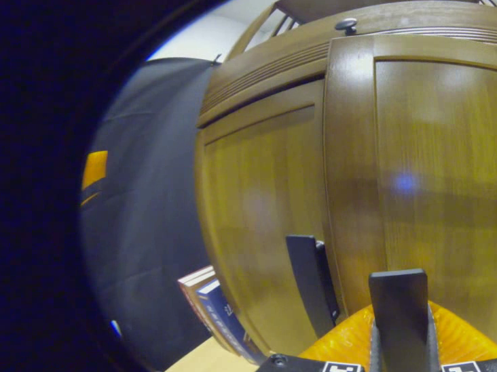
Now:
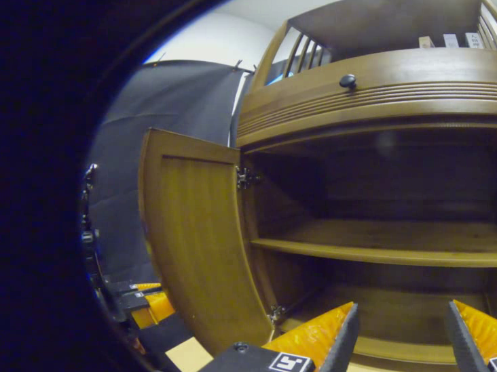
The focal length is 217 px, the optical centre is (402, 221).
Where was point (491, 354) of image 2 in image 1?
on the gripper
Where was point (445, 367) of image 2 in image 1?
out of view
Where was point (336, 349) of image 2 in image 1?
on the gripper
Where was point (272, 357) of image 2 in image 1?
on the gripper
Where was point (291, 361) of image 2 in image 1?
on the gripper
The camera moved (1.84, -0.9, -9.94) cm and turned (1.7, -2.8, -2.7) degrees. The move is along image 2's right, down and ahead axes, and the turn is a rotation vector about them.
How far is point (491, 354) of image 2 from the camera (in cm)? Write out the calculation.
In image 1: it moves with the camera, so can't triangulate
Depth ≈ 8.1 cm
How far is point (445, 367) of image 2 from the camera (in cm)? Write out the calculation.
In image 1: out of view, so can't triangulate
Depth ≈ 43.4 cm
